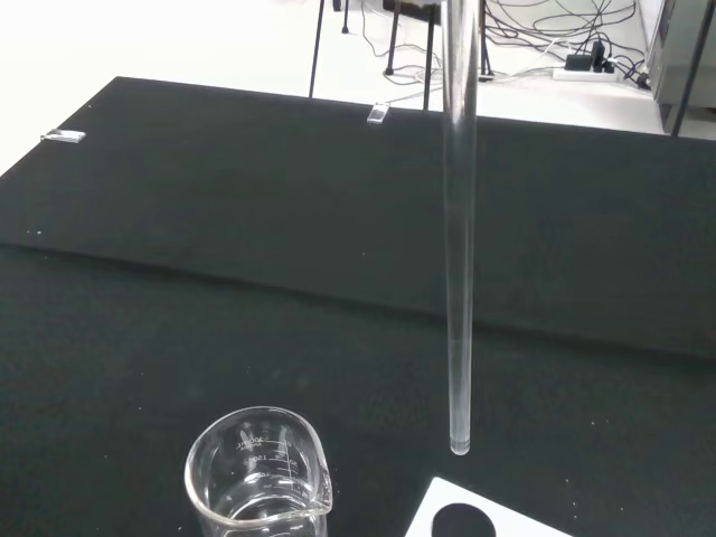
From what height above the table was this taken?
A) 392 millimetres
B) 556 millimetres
A
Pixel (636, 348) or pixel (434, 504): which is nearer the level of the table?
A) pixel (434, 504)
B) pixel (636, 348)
B
